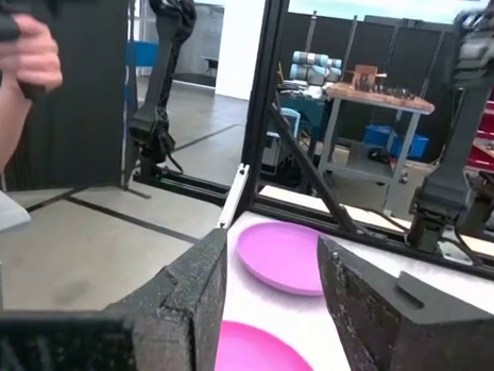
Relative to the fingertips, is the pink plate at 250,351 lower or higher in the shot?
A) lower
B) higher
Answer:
A) lower
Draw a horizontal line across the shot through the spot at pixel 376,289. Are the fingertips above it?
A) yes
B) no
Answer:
A) yes
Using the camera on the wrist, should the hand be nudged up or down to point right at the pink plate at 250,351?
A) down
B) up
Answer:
A) down
